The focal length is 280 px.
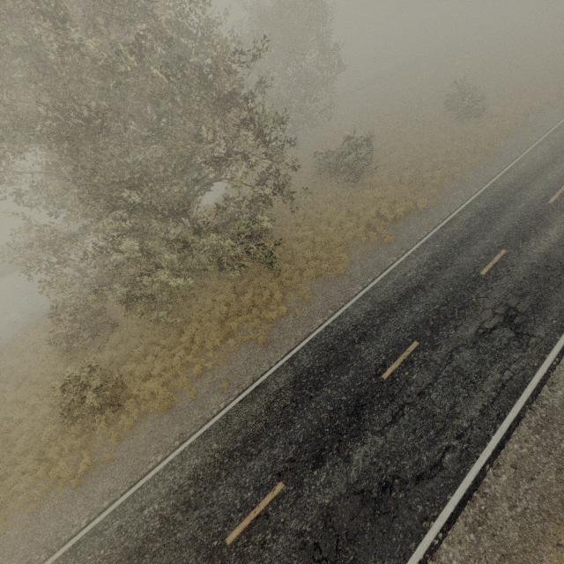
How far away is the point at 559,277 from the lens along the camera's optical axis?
492 inches

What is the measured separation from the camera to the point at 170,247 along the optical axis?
1315cm

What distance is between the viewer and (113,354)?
15117 millimetres

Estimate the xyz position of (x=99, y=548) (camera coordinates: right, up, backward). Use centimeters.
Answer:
(-598, -872, -923)

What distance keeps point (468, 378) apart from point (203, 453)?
10.2 metres

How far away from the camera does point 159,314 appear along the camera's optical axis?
1507 cm

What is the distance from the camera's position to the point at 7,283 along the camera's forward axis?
26.4 meters

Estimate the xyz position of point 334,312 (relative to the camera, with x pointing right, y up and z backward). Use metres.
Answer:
(2.65, -1.54, -14.27)

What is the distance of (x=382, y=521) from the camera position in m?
8.10

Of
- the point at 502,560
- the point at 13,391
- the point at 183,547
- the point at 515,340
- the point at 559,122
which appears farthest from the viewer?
the point at 559,122

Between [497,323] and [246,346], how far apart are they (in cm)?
1100

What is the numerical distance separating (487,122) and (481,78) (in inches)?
659

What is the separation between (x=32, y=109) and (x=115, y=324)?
449 inches

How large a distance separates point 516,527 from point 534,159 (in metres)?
22.4

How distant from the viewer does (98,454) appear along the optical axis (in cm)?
1180

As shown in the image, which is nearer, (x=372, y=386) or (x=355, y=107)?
(x=372, y=386)

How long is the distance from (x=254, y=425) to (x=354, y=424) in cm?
379

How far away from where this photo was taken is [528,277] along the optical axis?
42.0ft

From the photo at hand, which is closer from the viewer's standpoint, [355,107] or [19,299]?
[19,299]

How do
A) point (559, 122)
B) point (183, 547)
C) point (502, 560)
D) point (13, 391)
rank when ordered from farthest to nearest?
point (559, 122), point (13, 391), point (183, 547), point (502, 560)

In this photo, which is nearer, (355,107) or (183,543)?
(183,543)
